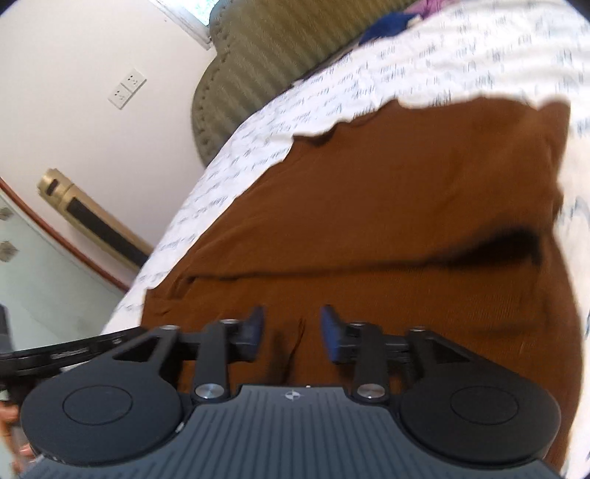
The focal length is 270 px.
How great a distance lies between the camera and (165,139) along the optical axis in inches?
40.81

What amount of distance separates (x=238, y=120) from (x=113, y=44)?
2.414 feet

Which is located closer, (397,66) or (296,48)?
(397,66)

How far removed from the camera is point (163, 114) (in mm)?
991

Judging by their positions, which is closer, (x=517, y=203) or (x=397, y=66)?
(x=517, y=203)

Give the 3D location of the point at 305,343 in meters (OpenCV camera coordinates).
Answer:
(0.009, 0.064, 0.174)

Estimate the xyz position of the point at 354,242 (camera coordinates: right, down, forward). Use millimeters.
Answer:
(46, -3, 198)

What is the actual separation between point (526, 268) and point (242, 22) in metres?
1.290

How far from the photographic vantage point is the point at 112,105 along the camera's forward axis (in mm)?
887

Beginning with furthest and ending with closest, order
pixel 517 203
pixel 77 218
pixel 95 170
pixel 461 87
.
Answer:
pixel 95 170 > pixel 77 218 > pixel 461 87 > pixel 517 203

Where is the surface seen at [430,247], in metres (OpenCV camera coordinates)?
(0.083, 0.001, 0.149)

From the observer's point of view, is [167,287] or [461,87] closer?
[461,87]

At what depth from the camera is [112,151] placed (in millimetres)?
969

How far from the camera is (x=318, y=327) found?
0.577 ft

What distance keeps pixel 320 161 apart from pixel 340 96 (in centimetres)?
21.2

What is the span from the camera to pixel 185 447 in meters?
0.037

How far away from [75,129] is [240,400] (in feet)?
4.495

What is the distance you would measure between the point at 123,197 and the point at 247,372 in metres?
1.186

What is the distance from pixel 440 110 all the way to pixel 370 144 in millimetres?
86

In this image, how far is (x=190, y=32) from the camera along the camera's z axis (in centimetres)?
87.3

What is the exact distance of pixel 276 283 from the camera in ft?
0.766

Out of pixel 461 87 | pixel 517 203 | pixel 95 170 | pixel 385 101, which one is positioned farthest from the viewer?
pixel 95 170

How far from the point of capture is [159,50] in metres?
0.863
